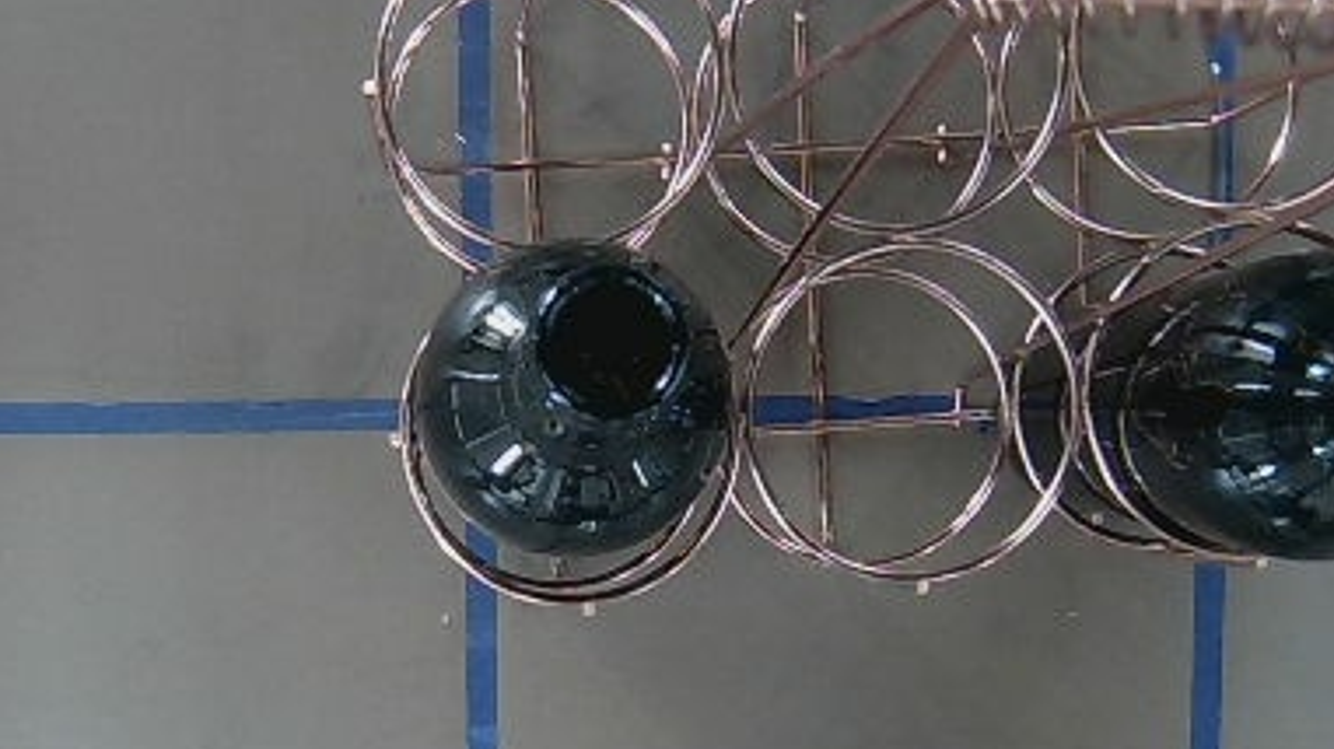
Set the gripper width for the bottle at (572, 379): how wide is it? (in meters)
Answer: 0.071 m
Estimate the distance from the camera to the bottle at (572, 379). (in meters)
Answer: 0.266 m
